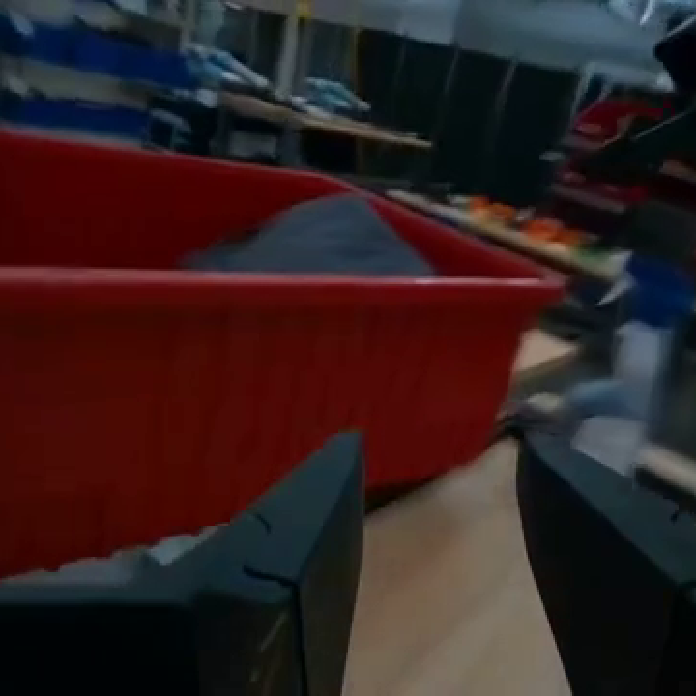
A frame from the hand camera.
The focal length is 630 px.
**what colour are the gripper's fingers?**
they're a dark, nearly black colour.

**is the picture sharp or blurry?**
blurry and rather dark

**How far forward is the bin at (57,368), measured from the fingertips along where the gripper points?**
About 21.1 centimeters

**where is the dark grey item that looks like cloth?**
it's inside the big red container.

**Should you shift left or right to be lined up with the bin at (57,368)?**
Left

